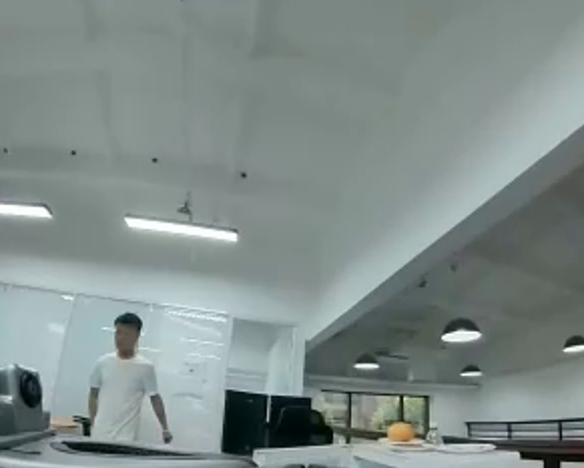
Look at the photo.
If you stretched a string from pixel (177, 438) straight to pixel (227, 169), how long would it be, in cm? About 339.7 centimeters
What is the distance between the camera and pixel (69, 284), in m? About 3.989 meters
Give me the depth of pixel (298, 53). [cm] About 258.0 centimeters
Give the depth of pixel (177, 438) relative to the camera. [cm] About 310.0 centimeters
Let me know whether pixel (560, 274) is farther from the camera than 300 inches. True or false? False
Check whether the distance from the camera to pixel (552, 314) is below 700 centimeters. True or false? True
